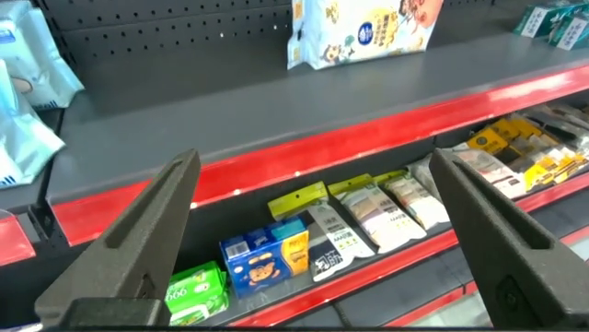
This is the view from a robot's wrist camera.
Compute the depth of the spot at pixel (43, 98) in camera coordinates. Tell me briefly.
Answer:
363 mm from the camera.
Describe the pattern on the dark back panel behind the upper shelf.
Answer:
Rows of small round holes
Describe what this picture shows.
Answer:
A two-fingered gripper is open in front of dark store shelves with red edges, which hold various packaged goods.
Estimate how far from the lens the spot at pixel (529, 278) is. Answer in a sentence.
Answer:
I'd say 75 mm.
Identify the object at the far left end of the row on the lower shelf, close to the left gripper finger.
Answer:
It is a bright green plastic-wrapped package.
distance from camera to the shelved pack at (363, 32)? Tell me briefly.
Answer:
Around 432 mm.
